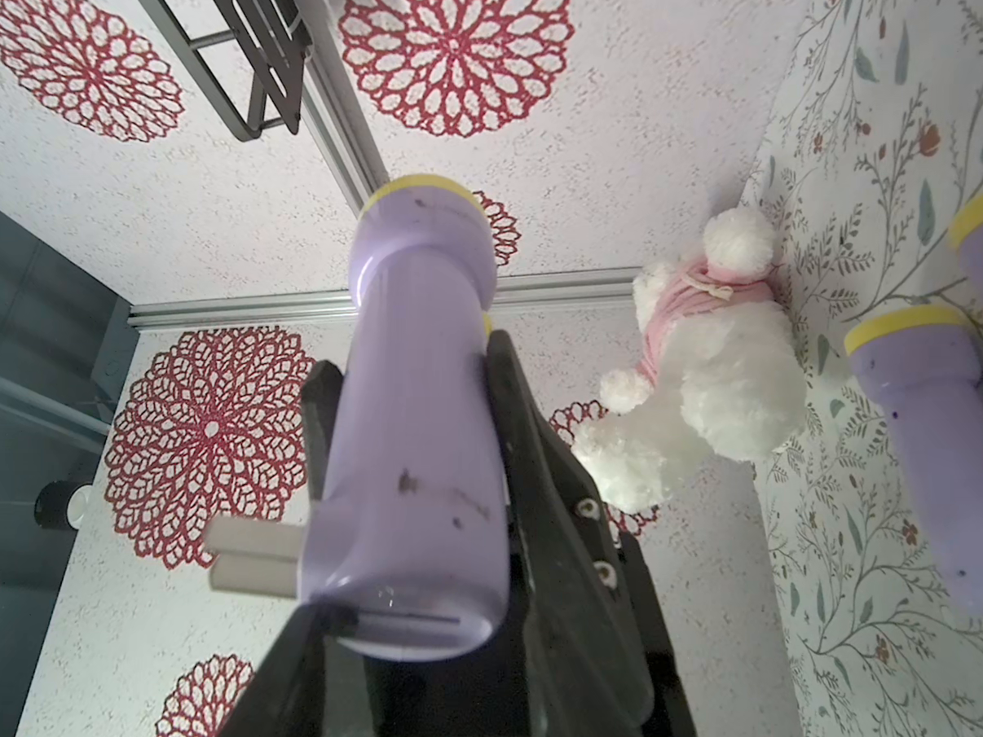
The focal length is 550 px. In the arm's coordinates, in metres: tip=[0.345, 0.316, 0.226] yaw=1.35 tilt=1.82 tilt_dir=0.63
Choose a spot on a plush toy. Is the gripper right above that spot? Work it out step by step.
Plush toy: pixel (711, 393)
Going straight down, the gripper lands at: (428, 639)
Error right in the image ≈ 0.303 m
Error up in the image ≈ -0.073 m, ignoring height (the point only appears above the landing spot because of the viewpoint)
Image right, in the arm's axes = (cos(yaw), sin(yaw)) = (cos(1.35), sin(1.35)) = (0.219, 0.976)
Image up, in the arm's axes = (-sin(yaw), cos(yaw)) = (-0.976, 0.219)
Move = error right × image right + error up × image up = 0.303 × (0.219, 0.976) + (-0.073) × (-0.976, 0.219) = (0.138, 0.280) m
New position = tip + move = (0.345, 0.316) + (0.138, 0.280) = (0.483, 0.596) m
Length of the move = √(0.138² + 0.280²) = 0.312 m
Lined up (within 0.02 m)? 0.312 ≥ 0.02, so no
